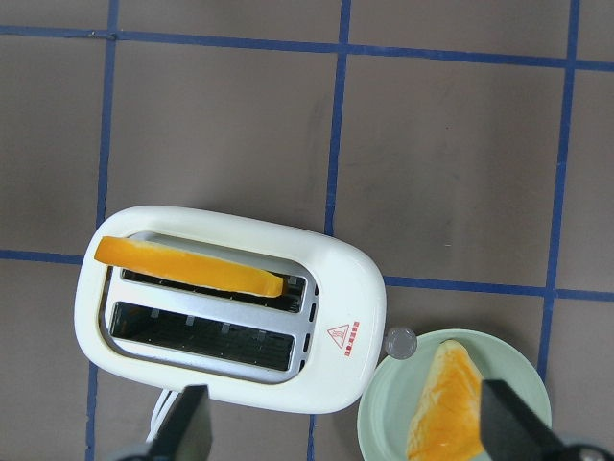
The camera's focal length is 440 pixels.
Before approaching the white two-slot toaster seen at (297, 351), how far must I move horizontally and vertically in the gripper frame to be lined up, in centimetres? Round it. You'd move 2 centimetres left and 4 centimetres down.
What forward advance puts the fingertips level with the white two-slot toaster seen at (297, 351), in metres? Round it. Approx. 0.15 metres.
